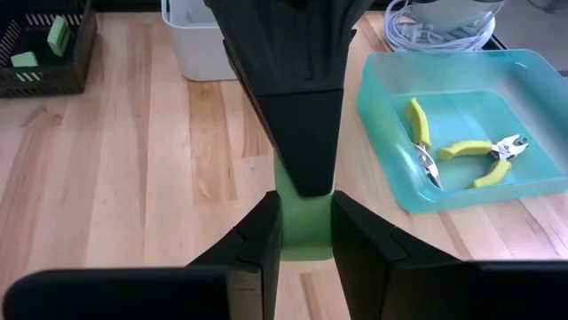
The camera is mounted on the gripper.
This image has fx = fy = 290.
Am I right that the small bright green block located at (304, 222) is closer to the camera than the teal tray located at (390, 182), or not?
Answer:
Yes.
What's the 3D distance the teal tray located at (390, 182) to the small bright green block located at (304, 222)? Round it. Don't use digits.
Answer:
Nine inches.
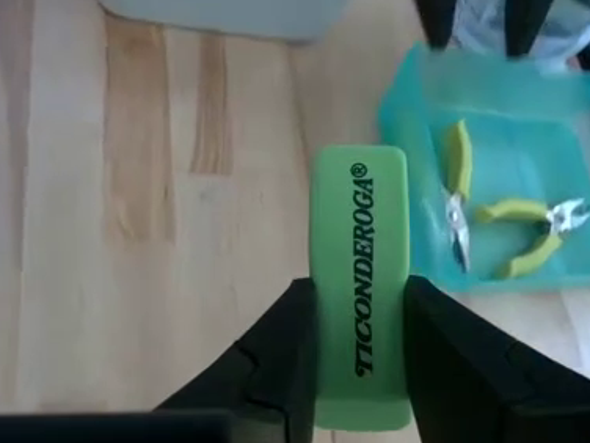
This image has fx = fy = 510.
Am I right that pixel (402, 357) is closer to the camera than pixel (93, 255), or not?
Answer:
Yes.
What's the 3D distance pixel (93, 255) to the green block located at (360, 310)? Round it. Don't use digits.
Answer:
Ten inches.
